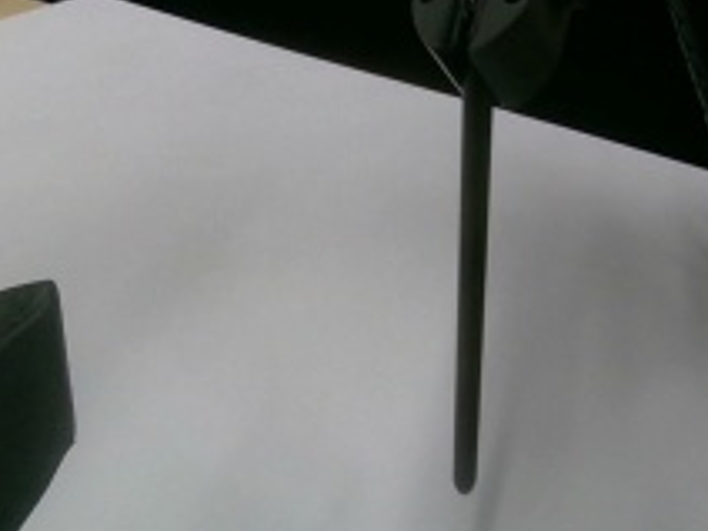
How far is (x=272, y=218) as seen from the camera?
0.350 metres

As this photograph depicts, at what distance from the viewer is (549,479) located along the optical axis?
24.6 cm

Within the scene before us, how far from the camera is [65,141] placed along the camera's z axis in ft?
1.232

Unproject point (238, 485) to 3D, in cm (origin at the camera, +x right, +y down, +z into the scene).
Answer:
(-3.5, 6.7, 22.1)

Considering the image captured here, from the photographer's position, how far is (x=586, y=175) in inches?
17.82

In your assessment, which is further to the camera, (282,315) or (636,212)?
(636,212)

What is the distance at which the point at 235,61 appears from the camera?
511 mm

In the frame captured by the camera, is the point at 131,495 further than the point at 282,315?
No

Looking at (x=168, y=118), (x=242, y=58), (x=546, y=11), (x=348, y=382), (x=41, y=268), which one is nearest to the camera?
(x=546, y=11)

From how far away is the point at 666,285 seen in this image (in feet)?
1.192

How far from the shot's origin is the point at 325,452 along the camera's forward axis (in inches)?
9.37

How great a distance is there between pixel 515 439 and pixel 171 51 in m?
0.376

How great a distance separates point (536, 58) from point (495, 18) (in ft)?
0.041

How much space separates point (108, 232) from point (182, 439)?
123 millimetres

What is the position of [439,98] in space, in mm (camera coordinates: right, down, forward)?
(60, -119, 518)

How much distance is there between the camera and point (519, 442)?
0.258m

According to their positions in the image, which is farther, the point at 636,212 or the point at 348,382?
the point at 636,212

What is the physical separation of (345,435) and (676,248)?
0.792ft

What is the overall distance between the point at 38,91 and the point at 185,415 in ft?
0.882

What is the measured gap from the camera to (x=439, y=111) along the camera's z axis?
1.635 feet

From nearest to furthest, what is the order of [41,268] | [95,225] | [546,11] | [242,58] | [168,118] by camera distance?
[546,11], [41,268], [95,225], [168,118], [242,58]

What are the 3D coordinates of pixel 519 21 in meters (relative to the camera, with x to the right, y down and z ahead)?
(0.028, -0.042, 0.124)

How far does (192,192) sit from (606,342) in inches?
8.07
